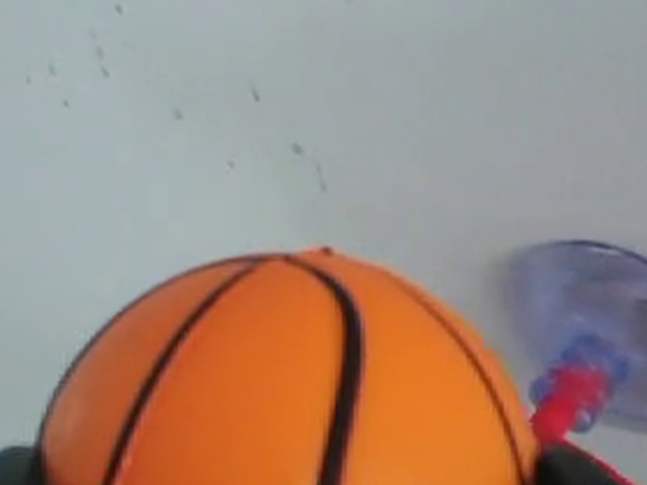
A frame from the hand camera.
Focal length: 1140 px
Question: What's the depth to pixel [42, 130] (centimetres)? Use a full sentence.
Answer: Along the camera's viewing axis, pixel [42, 130] is 26.2 centimetres out.

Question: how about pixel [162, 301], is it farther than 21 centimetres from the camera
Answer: no

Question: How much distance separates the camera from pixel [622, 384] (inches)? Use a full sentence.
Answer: Seen from the camera, pixel [622, 384] lies at a depth of 7.6 inches.

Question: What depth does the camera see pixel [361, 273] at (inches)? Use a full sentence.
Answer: In this image, the depth of pixel [361, 273] is roughly 4.6 inches.

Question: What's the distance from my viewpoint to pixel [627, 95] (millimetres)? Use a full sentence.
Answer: Relative to the camera, pixel [627, 95] sits at a depth of 164 millimetres.

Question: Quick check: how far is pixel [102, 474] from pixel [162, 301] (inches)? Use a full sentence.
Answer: distance from pixel [102, 474] to pixel [162, 301] is roughly 0.8 inches

